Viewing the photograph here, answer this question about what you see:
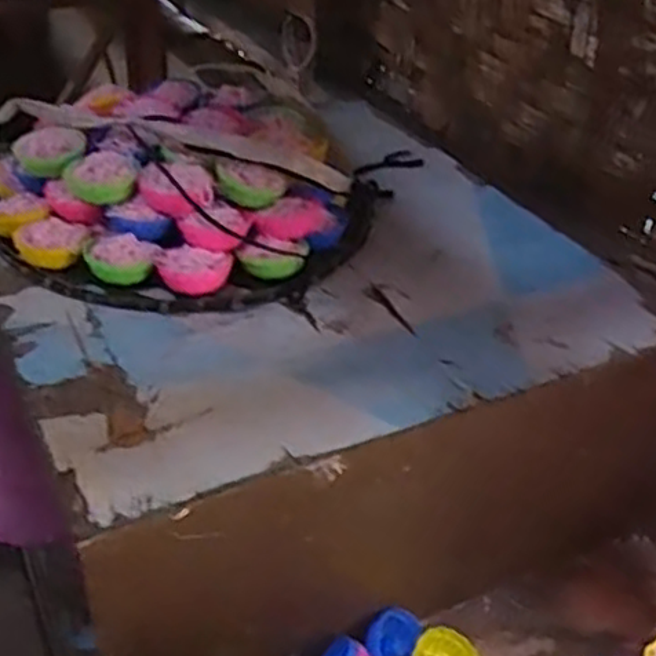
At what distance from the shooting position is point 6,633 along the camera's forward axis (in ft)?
4.613

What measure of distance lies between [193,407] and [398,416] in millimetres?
144

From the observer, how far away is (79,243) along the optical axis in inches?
28.31

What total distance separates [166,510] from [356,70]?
1175mm

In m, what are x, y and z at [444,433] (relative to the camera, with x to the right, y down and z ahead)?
(0.083, 0.076, 0.606)

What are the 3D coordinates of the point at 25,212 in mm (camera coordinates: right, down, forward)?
(-258, -98, 734)

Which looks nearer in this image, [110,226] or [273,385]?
[273,385]

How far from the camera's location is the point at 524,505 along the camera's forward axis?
70.9 centimetres

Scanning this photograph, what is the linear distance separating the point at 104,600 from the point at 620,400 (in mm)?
429

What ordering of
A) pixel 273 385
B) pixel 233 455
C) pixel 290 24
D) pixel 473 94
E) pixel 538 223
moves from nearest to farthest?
1. pixel 233 455
2. pixel 273 385
3. pixel 538 223
4. pixel 473 94
5. pixel 290 24

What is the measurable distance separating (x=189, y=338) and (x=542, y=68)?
62.0 centimetres

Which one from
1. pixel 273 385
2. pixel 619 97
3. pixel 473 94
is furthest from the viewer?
pixel 473 94

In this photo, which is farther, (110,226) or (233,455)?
(110,226)

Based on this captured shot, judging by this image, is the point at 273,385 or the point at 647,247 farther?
the point at 647,247

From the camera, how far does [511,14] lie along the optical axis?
107.6cm

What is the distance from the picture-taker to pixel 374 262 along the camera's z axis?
773 millimetres

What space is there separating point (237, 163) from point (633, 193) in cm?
50.4

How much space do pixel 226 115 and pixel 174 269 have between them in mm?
219

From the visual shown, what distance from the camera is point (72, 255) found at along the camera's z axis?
712 mm

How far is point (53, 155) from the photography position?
29.52 inches

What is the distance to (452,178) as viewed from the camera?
918 mm

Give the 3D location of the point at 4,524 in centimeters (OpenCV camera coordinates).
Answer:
(-30.8, 18.7, 80.2)

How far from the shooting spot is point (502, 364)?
65.4cm
